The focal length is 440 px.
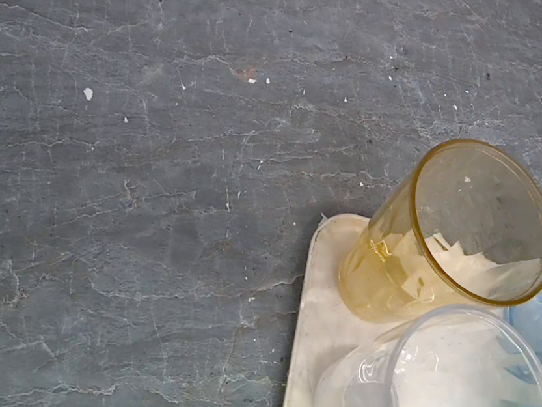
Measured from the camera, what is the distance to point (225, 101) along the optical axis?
0.374 meters

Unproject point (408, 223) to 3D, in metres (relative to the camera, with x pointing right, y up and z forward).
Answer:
(0.068, -0.009, 0.207)

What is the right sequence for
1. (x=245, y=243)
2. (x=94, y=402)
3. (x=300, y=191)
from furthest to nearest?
(x=300, y=191) → (x=245, y=243) → (x=94, y=402)

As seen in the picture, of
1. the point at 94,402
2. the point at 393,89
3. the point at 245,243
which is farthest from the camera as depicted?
the point at 393,89

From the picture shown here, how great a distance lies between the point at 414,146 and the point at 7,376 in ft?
1.141

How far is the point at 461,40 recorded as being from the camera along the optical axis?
1.514 feet

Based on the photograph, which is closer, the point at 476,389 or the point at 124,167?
the point at 476,389

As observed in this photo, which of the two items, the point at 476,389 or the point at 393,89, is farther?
the point at 393,89

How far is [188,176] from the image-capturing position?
0.343 metres

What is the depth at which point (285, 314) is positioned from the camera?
1.046 feet

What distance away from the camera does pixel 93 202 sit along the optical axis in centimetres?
32.2

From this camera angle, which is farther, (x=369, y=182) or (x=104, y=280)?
(x=369, y=182)

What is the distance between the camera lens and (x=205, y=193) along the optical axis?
13.42 inches

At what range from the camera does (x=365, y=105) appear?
403mm

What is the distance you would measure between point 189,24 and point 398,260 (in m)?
0.280

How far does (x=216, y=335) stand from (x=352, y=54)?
275 mm

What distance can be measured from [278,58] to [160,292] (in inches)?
8.63

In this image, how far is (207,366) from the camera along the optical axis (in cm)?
29.7

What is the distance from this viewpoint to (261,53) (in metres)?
0.399

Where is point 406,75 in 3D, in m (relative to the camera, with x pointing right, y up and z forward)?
(0.136, 0.119, 0.426)

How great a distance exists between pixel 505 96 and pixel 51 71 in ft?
1.396

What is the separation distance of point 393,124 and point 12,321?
1.078ft

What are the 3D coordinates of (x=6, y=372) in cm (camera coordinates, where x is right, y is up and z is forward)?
(-15.7, -9.5, 27.6)
